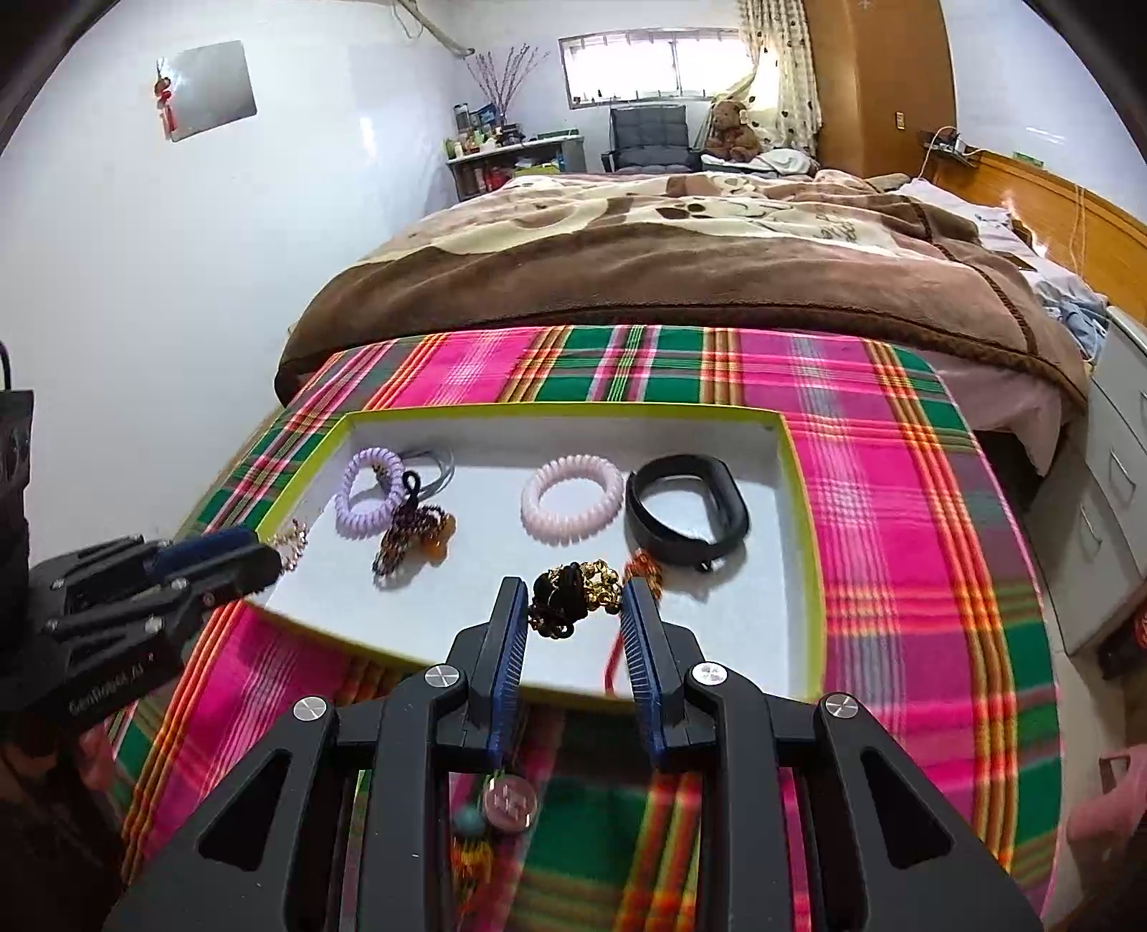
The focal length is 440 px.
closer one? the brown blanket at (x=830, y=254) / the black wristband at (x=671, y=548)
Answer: I'd say the black wristband.
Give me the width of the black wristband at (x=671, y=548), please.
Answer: Something like 2.1 in.
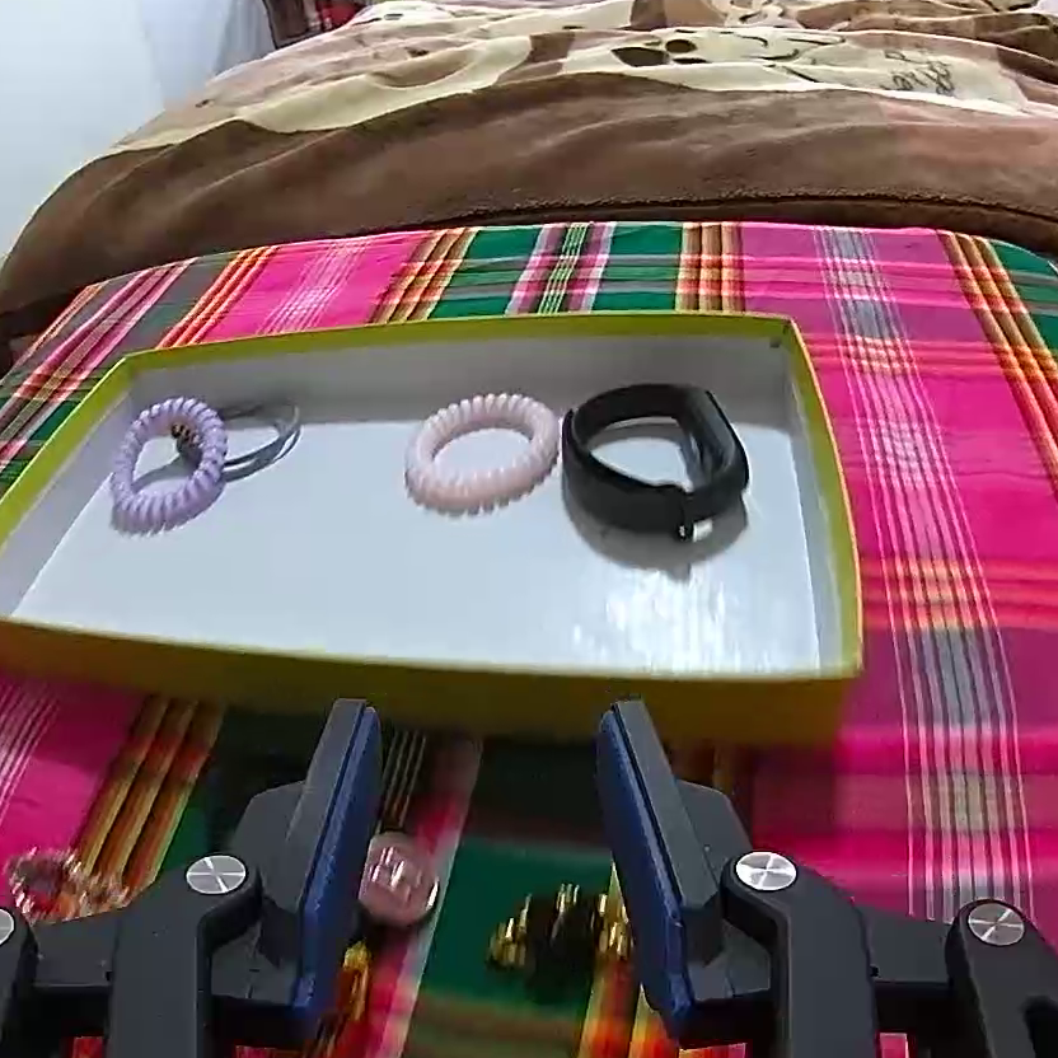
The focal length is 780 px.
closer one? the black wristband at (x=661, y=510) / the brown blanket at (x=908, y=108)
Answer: I'd say the black wristband.
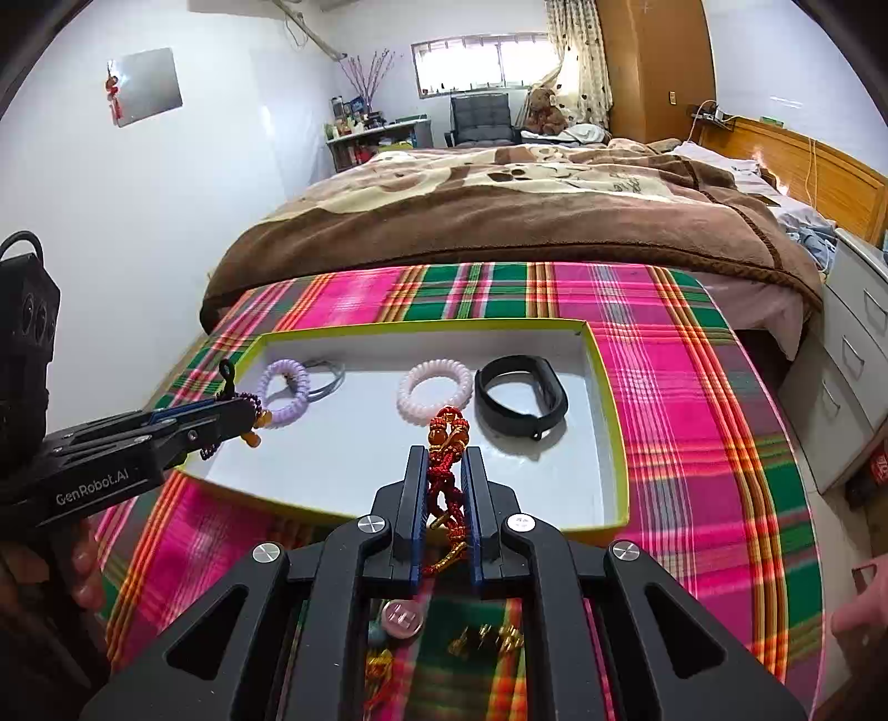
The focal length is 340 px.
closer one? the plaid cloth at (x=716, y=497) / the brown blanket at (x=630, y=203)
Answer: I'd say the plaid cloth.
